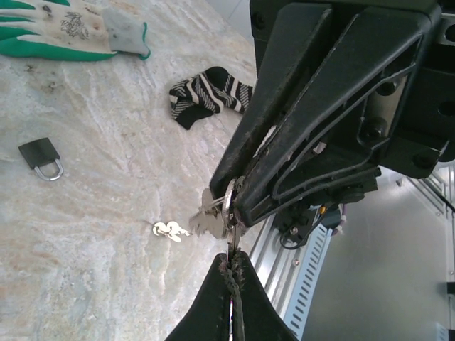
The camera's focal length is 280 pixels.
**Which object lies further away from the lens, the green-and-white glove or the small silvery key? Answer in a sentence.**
That would be the green-and-white glove.

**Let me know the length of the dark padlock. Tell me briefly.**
Probably 5.0cm.

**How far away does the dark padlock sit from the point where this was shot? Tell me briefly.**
Somewhere near 31.3cm.

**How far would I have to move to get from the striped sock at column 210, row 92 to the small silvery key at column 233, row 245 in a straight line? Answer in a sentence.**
I get 41.5cm.

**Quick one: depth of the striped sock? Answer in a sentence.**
It's 47.4cm away.

